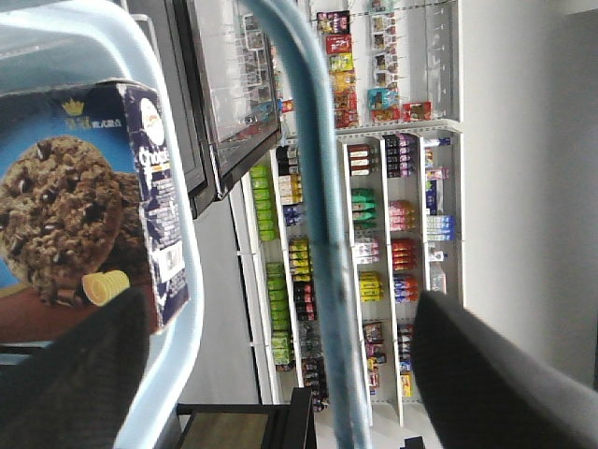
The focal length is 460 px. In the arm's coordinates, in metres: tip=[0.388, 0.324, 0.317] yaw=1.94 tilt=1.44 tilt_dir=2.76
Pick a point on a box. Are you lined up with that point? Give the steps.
Box: at (90, 226)
Where the gripper would land if lowered straight down: (288, 319)
Error right in the image ≈ 0.077 m (measured in the arm's xy plane; from this camera angle, the point appears left of the landing spot)
Error up in the image ≈ 0.064 m
Image right, in the arm's axes = (cos(yaw), sin(yaw)) = (cos(1.94), sin(1.94)) = (-0.361, 0.933)
Image up, in the arm's axes = (-sin(yaw), cos(yaw)) = (-0.933, -0.361)
Move = error right × image right + error up × image up = 0.077 × (-0.361, 0.933) + 0.064 × (-0.933, -0.361) = (-0.088, 0.049) m
Goal = tip + move = (0.388, 0.324) + (-0.088, 0.049) = (0.300, 0.373) m
Length of the move = √((-0.088)² + 0.049²) = 0.101 m
Lined up (within 0.02 m)? 0.101 ≥ 0.02, so no
